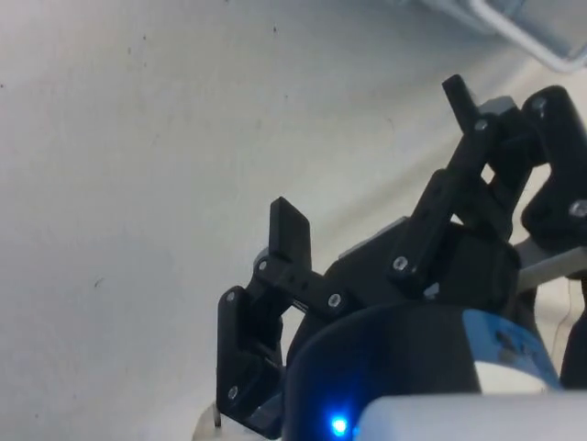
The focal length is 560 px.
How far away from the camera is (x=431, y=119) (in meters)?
0.555

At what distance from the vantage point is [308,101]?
530mm

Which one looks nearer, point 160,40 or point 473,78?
point 160,40

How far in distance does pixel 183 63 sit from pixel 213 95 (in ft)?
0.122

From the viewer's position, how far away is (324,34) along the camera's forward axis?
19.72 inches

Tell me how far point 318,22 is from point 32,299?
0.412 m

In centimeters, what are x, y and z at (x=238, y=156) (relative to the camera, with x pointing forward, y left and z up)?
(54.9, 5.6, 7.3)

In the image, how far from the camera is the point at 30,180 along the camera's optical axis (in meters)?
0.536

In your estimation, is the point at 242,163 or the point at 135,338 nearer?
the point at 242,163

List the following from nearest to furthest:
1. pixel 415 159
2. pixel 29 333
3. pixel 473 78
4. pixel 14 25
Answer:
pixel 14 25 → pixel 473 78 → pixel 415 159 → pixel 29 333

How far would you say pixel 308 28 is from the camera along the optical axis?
497mm

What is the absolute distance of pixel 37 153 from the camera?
0.523 m

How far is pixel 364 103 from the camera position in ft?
1.764

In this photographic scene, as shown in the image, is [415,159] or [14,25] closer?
[14,25]

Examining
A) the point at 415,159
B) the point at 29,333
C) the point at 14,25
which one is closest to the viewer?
the point at 14,25

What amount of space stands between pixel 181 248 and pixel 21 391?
0.275 meters

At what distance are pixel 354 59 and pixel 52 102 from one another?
274 millimetres

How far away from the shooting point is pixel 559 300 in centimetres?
68.3

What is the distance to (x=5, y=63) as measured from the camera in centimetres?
48.0

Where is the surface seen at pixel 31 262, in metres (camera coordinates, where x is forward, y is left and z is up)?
(0.581, 0.273, -0.033)

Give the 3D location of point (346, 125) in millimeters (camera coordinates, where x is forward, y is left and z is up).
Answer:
(547, -49, 103)

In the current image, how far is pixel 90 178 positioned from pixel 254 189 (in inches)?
6.25

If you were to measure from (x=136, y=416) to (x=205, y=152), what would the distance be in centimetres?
36.8
